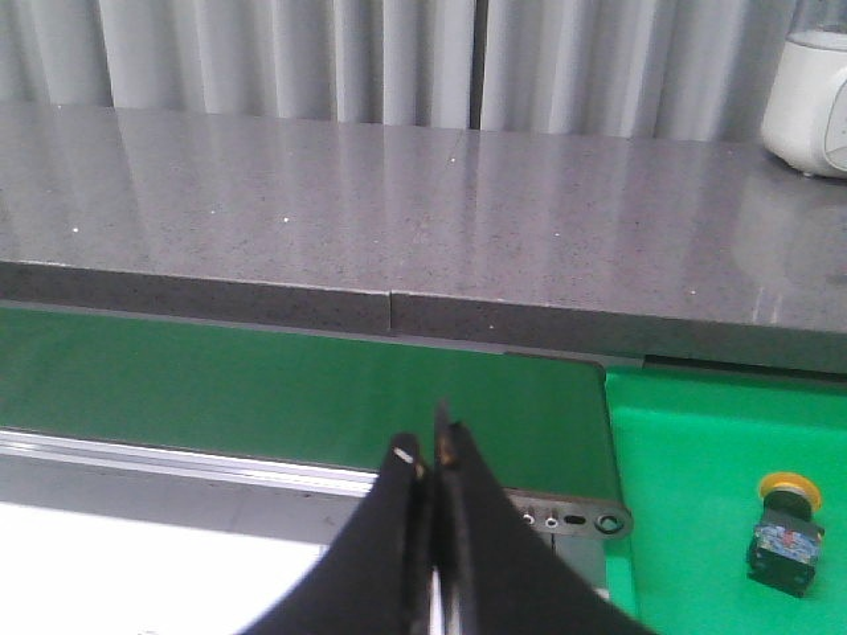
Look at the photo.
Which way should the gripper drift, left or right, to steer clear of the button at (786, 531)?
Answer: Left
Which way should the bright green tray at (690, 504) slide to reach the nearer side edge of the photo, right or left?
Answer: Right
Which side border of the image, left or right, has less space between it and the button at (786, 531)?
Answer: Right
